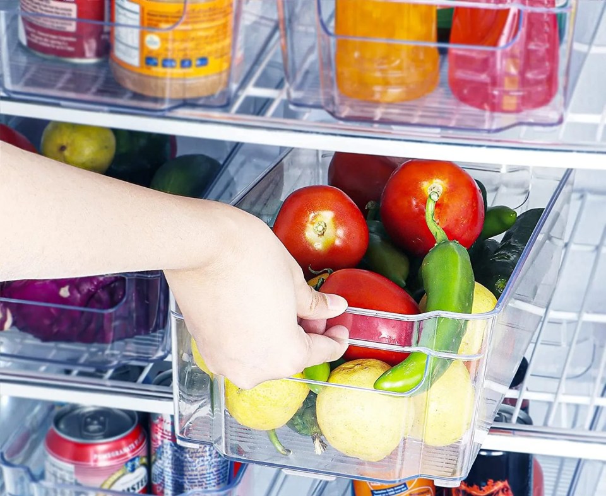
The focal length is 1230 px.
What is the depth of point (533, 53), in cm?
78.7
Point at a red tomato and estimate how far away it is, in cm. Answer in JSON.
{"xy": [373, 300], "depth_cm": 79.5}
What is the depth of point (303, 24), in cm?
81.7
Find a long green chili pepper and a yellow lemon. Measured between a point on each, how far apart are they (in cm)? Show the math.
Long green chili pepper: pixel (442, 297), depth ≈ 77.5 cm
Yellow lemon: pixel (362, 411), depth ≈ 78.3 cm
Gap across the image ≈ 8.9 cm
Depth gap = 78.3 - 77.5 = 0.8 cm
Distance = sqrt(gap across the image^2 + depth gap^2) = sqrt(8.9^2 + 0.8^2) = 8.9 cm
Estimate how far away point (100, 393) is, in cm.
97.8
